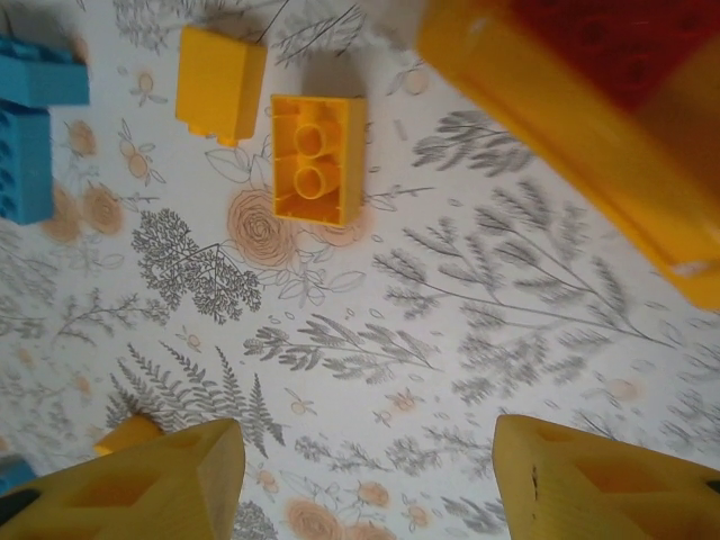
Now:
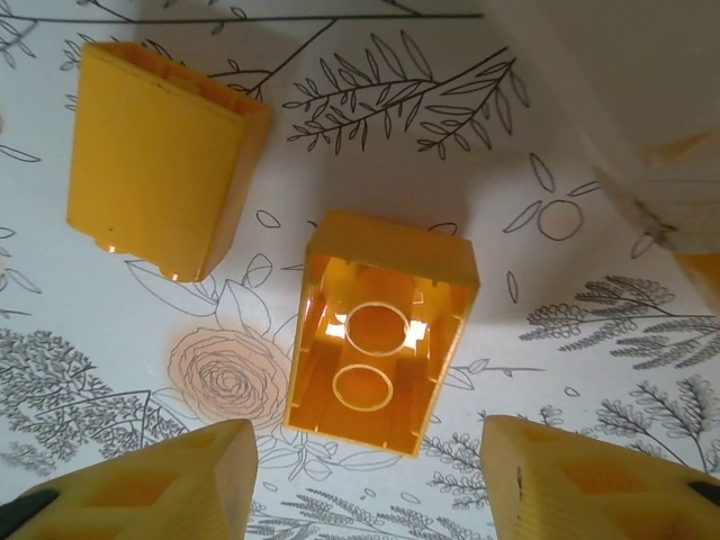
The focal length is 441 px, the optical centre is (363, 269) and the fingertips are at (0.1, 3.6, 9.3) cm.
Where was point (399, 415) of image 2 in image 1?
[330, 198]
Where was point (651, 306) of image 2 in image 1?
[482, 128]
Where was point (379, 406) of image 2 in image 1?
[319, 194]
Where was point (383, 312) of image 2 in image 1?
[312, 130]
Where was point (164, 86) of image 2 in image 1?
[212, 36]
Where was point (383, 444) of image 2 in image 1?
[322, 219]
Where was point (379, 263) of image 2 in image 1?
[303, 96]
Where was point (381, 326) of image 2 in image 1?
[313, 139]
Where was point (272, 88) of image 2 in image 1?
[266, 39]
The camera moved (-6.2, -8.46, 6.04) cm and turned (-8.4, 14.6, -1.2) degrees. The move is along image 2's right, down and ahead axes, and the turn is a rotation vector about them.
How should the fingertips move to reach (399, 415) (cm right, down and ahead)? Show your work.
In image 1: (330, 198)
Lens distortion: small
Without the rotation = (330, 198) rotated by (8.4, -14.6, 1.2) degrees = (211, 121)
Disparity in y = 121 - 415 = -294 px
Pixels from centre = 121 - 269 = -148 px
Depth = (focal length · move down - pixels from centre · move ahead) / disparity = (441 · (-8.46) - (-148) · 6.04) / (-294) = (-3730.86 - (-893.92)) / (-294) = -2836.94 / (-294) = 9.6 cm
Right of the camera = (x - centre x) · depth / focal length = (399 - 363) · 9.6 / 441 = 0.8 cm
Down from the camera = (y - centre y) · depth / focal length = (415 - 269) · 9.6 / 441 = 3.2 cm
Offset = (right, down, depth) - fingertips = (0.8, 3.2, 9.6) - (0.1, 3.6, 9.3) = (0.7, -0.4, 0.3) cm
Is that point where the fingertips would close? yes
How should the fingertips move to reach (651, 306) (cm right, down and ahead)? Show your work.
In image 1: (482, 128)
Lens distortion: small
Without the rotation = (482, 128) rotated by (8.4, -14.6, 1.2) degrees = (374, 61)
Disparity in x = 374 - 651 = -277 px
Pixels from centre = 374 - 363 = 11 px
Depth = (focal length · move right - pixels from centre · move ahead) / disparity = (441 · (-6.2) - 11 · 6.04) / (-277) = (-2734.2 - 66.44) / (-277) = -2800.64 / (-277) = 10.1 cm
Right of the camera = (x - centre x) · depth / focal length = (651 - 363) · 10.1 / 441 = 6.6 cm
Down from the camera = (y - centre y) · depth / focal length = (306 - 269) · 10.1 / 441 = 0.8 cm
Offset = (right, down, depth) - fingertips = (6.6, 0.8, 10.1) - (0.1, 3.6, 9.3) = (6.5, -2.8, 0.8) cm
Is that point where the fingertips would close? no
